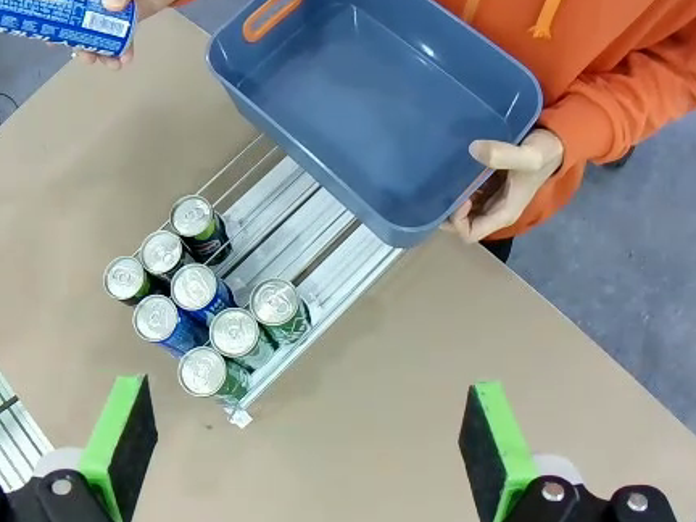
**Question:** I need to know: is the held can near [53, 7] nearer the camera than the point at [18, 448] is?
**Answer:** yes

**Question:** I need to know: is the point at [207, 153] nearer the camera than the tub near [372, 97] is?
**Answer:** no

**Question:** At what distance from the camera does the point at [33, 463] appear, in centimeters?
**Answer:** 80.7 centimeters

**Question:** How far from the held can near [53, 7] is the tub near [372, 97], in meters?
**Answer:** 0.329 meters

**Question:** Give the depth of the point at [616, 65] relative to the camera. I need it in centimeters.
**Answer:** 53.2 centimeters

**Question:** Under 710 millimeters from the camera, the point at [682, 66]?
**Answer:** yes

